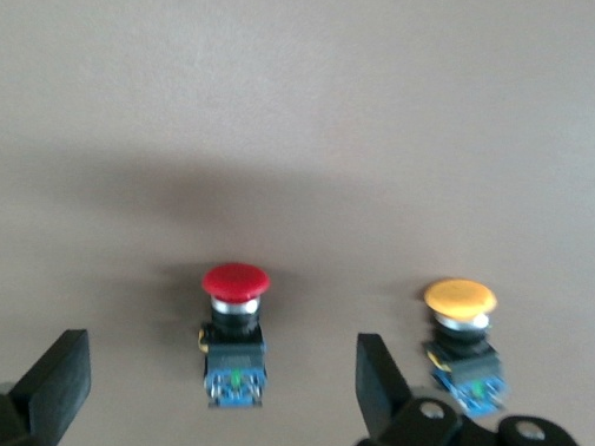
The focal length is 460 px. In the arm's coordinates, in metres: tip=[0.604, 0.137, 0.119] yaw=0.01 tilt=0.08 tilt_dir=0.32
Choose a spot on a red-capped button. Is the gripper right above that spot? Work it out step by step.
Red-capped button: at (235, 283)
Spot straight below the gripper: (222, 257)
Gap right in the image ≈ 0.006 m
Gap up in the image ≈ -0.011 m
Image right, in the arm's axes = (cos(yaw), sin(yaw)) = (cos(0.01), sin(0.01)) = (1.000, 0.010)
Image up, in the arm's axes = (-sin(yaw), cos(yaw)) = (-0.010, 1.000)
Move = gap right · image right + gap up · image up = 0.006 · (1.000, 0.010) + (-0.011) · (-0.010, 1.000) = (0.006, -0.011) m
Target = tip + move = (0.604, 0.137) + (0.006, -0.011) = (0.610, 0.126) m
Distance to move = √(0.006² + (-0.011)²) = 0.013 m
Lined up (within 0.02 m)? 0.013 < 0.02, so yes
